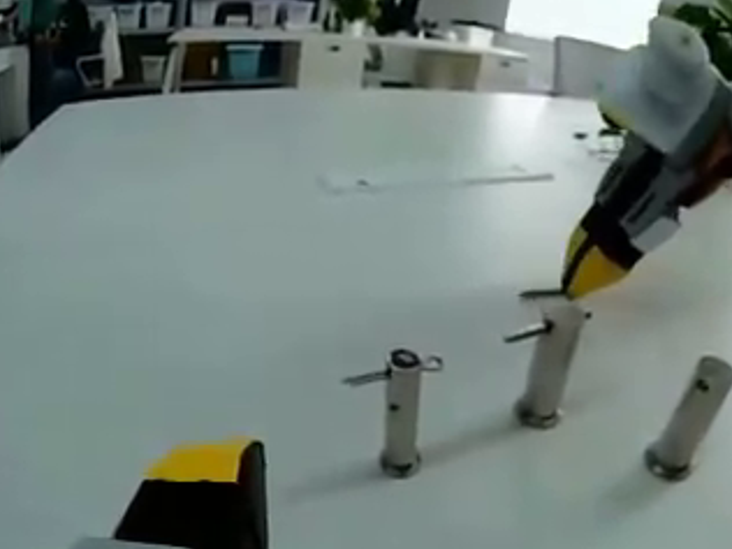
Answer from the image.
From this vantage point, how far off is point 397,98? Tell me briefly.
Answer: The depth at point 397,98 is 99.5 cm.
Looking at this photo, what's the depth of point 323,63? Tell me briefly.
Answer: In camera coordinates, point 323,63 has a depth of 269.5 cm.
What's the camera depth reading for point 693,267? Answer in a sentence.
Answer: The estimated depth of point 693,267 from the camera is 38.4 cm.
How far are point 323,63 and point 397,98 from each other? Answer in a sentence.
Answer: The direct distance between point 323,63 and point 397,98 works out to 192.7 cm.
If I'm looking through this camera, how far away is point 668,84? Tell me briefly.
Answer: Point 668,84 is at a depth of 21.2 cm.
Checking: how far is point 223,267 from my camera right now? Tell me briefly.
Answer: The camera is separated from point 223,267 by 35.5 cm.
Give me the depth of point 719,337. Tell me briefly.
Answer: The camera is separated from point 719,337 by 28.9 cm.
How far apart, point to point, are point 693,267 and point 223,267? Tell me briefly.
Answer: The estimated distance from point 223,267 to point 693,267 is 41.0 cm.
